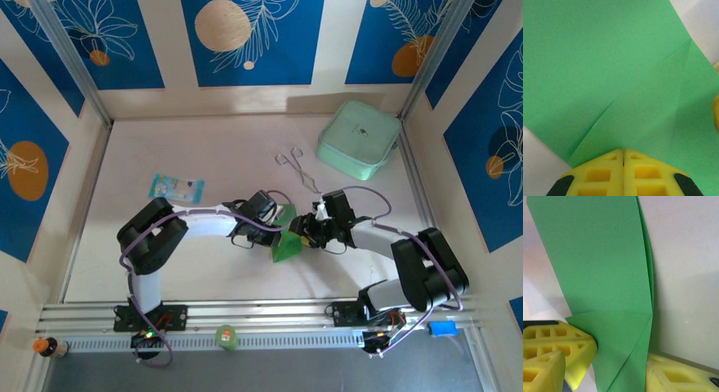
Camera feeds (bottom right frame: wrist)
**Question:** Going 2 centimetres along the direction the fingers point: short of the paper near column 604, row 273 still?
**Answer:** yes

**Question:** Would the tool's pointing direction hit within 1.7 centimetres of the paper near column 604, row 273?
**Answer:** no

